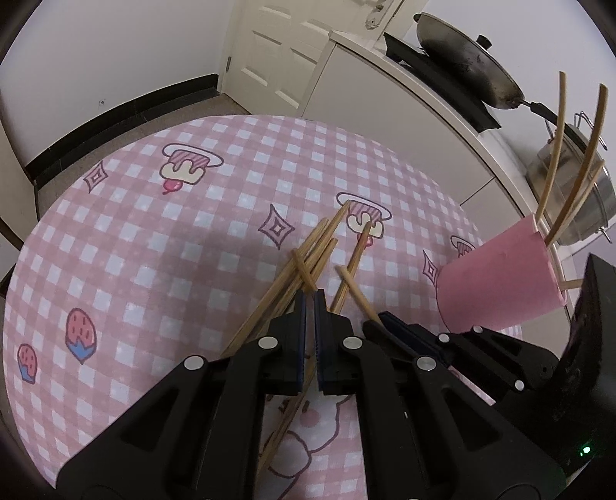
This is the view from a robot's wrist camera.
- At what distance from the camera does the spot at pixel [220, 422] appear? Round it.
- About 4 cm from the camera.
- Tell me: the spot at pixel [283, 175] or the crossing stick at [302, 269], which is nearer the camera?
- The crossing stick at [302, 269].
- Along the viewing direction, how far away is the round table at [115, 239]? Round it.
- Estimated at 11 cm.
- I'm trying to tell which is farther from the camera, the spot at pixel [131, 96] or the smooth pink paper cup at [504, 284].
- The spot at pixel [131, 96] is the farther one.
